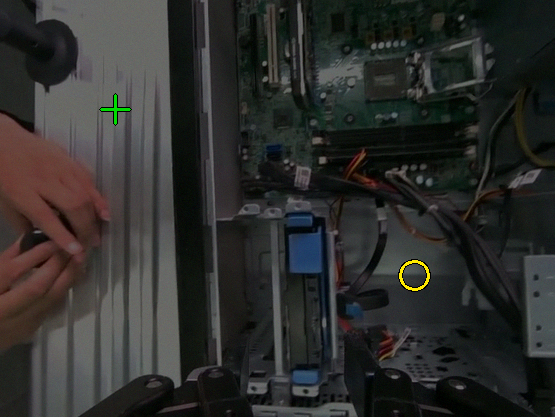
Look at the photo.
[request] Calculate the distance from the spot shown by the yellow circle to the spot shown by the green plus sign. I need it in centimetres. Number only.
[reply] 40.8
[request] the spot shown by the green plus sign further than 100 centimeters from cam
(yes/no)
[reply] no
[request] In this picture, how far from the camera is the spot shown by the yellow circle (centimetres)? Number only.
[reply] 36.9
